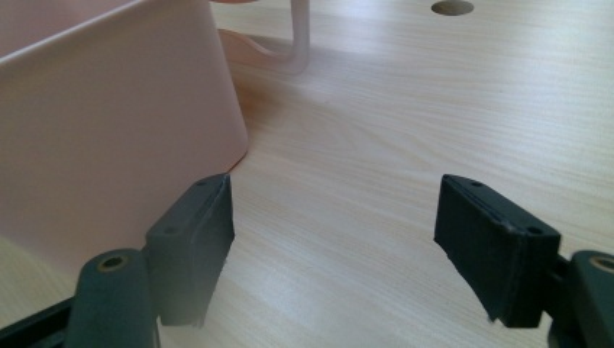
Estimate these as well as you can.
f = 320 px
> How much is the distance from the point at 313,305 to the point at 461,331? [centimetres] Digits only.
7.4
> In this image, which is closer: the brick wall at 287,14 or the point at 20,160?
Not visible
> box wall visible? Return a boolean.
True
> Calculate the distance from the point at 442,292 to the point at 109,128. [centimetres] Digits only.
19.3
